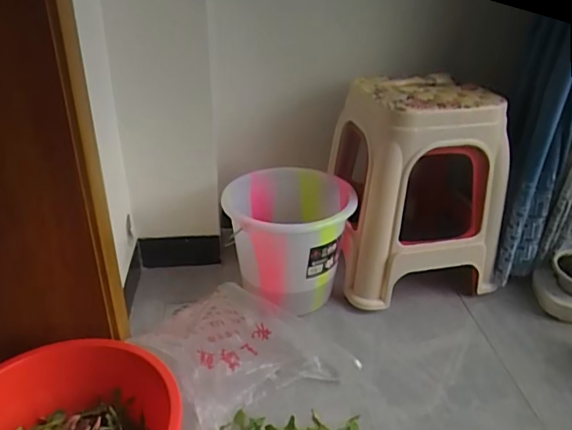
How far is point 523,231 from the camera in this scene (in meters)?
1.19

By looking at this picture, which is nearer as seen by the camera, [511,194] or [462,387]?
[462,387]

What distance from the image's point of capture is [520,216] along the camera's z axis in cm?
113.3

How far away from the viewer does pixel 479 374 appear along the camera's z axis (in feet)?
3.47

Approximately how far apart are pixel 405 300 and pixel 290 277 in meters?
0.31

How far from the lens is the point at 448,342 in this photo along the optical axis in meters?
1.19

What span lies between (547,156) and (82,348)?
100.5 centimetres

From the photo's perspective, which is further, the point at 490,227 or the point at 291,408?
the point at 490,227

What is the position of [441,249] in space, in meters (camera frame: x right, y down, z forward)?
(0.350, 0.078, 1.136)

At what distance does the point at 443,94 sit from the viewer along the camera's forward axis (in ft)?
3.70

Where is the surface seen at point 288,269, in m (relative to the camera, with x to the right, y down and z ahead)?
(0.006, 0.117, 1.087)

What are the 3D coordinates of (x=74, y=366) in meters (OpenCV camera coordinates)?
(-0.372, 0.267, 0.888)

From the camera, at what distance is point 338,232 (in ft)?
3.50

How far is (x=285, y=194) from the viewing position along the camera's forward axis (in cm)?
118.5

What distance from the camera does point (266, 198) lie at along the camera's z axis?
1.19 m

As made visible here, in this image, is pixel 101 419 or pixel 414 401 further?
pixel 414 401

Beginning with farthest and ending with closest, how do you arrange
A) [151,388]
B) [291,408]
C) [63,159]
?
[291,408], [151,388], [63,159]

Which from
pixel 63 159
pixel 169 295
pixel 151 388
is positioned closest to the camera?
pixel 63 159

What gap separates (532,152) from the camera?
1085mm

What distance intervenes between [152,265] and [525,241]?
36.78 inches

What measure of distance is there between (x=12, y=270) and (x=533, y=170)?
1.08 m

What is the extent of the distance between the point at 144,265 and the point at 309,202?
0.48 metres

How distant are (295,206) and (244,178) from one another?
136 mm
